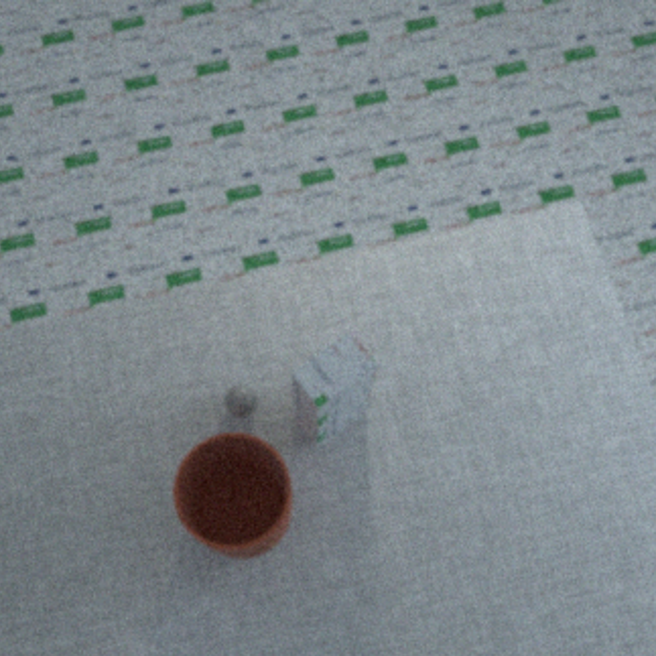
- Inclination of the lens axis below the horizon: 69 deg
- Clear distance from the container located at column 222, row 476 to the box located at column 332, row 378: 5.4 centimetres
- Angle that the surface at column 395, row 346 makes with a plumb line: 90 deg
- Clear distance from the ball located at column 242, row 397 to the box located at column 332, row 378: 4.5 centimetres
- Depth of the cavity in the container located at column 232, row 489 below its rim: 13.8 centimetres
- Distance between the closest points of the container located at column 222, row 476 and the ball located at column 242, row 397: 5.0 centimetres
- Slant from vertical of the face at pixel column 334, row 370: 90 deg
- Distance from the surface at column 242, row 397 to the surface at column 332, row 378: 17.8 centimetres
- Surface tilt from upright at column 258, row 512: 90 deg
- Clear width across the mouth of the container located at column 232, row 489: 11.0 centimetres
